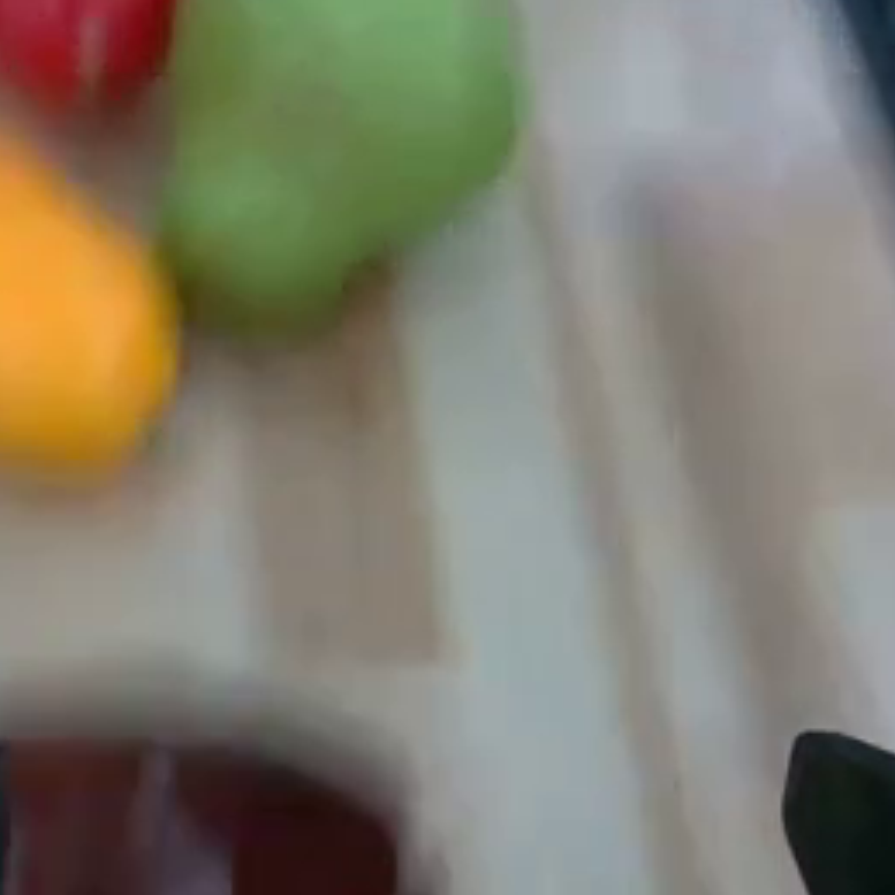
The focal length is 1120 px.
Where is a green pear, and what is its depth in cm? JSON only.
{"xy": [343, 60], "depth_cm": 21.0}
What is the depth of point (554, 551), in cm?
24.1
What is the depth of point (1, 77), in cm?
24.6
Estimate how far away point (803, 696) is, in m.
0.234
